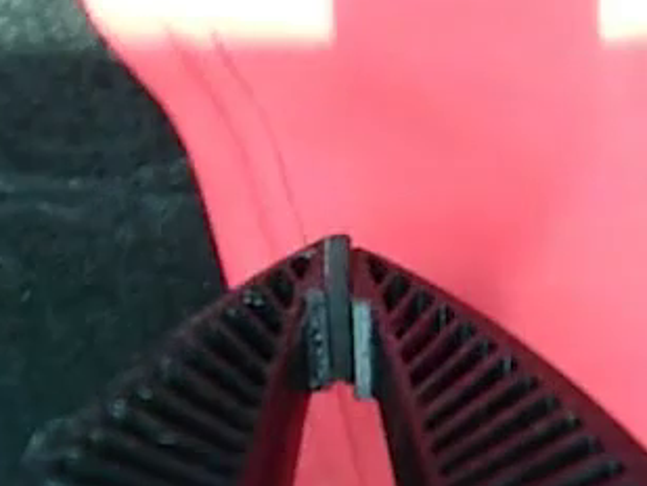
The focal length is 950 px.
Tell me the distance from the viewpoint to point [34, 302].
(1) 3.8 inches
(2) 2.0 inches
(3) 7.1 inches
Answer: (3) 7.1 inches
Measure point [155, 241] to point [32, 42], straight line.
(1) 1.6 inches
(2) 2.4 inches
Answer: (1) 1.6 inches
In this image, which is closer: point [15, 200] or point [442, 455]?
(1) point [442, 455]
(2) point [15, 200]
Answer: (1) point [442, 455]
